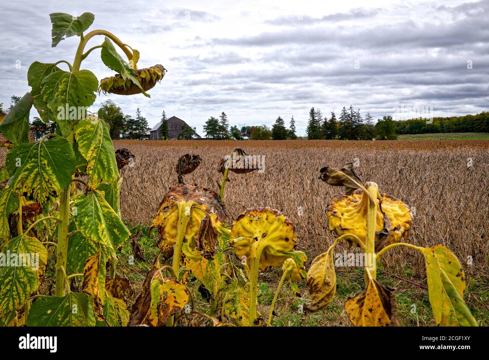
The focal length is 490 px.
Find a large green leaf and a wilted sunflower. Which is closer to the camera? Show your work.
Large green leaf: pixel (446, 288), depth ≈ 134.5 cm
Wilted sunflower: pixel (358, 210), depth ≈ 153.5 cm
Depths: 134.5 < 153.5
Answer: large green leaf
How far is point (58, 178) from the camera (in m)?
1.927
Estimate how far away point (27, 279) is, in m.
2.097
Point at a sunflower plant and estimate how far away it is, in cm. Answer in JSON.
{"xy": [374, 240], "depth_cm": 146.2}
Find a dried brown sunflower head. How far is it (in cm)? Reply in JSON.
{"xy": [196, 212], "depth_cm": 177.3}
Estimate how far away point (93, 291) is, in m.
2.076
